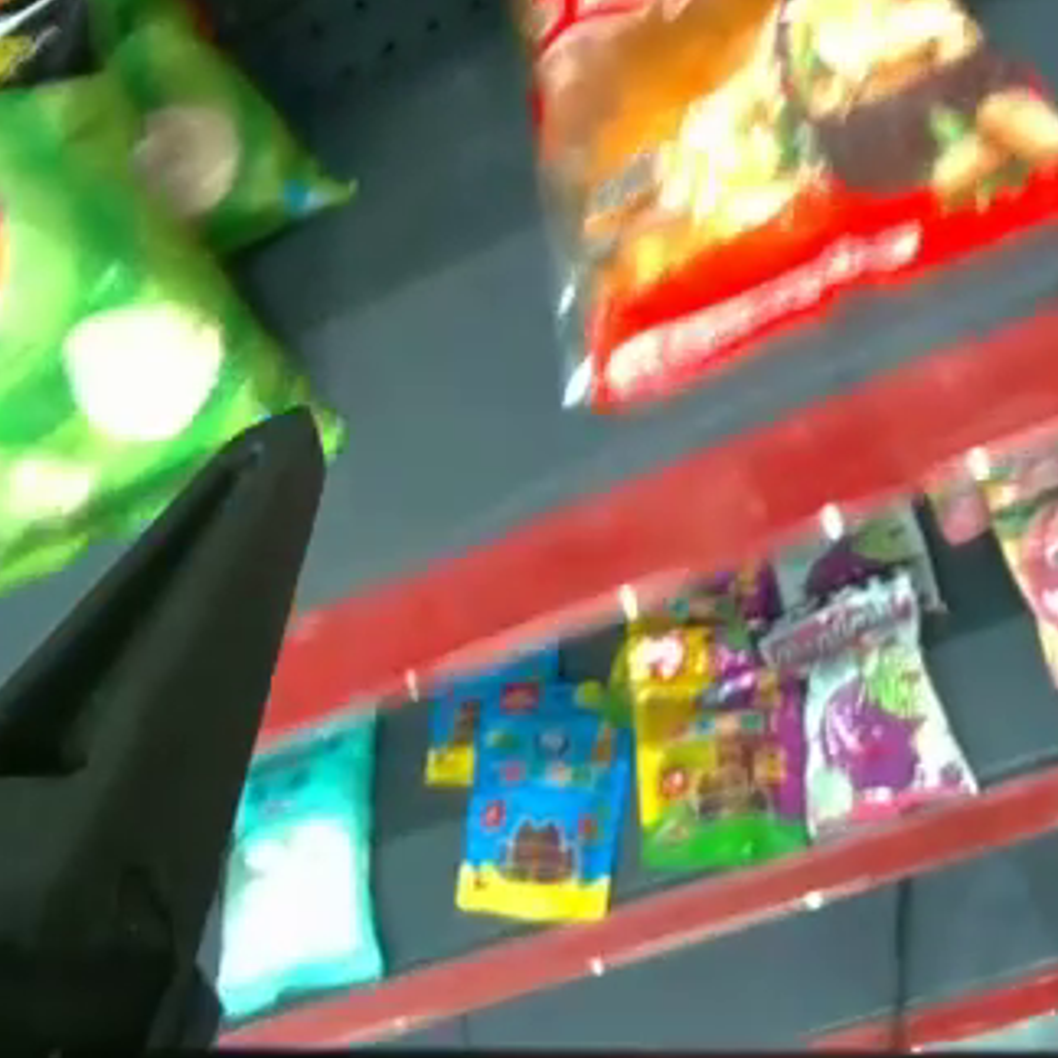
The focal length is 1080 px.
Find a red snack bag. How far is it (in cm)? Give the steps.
Position in the image: (811, 119)
Edge pixels: (537, 154), (1027, 72)
Size in the image = sqrt((1027 - 537)**2 + (154 - 72)**2) = 497 px
Physical size ~ 15.1 cm
Distance from the camera = focal length * physical size / size in the image = 1080 * 15.1 / 497 = 32.8 cm
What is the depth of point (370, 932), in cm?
70.2
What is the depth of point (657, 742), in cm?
71.4
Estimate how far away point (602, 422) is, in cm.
34.6
